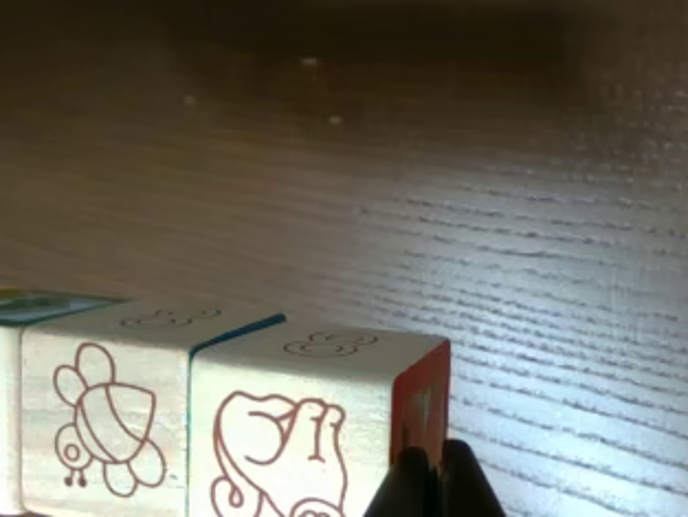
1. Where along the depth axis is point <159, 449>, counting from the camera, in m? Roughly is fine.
0.11 metres
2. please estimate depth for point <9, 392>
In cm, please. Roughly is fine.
12 centimetres
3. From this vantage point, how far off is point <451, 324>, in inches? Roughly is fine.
8 inches
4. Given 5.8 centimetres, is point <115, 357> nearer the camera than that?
No
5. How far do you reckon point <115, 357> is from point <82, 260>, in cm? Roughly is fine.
16 centimetres
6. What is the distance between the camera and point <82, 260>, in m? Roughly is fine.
0.26 metres
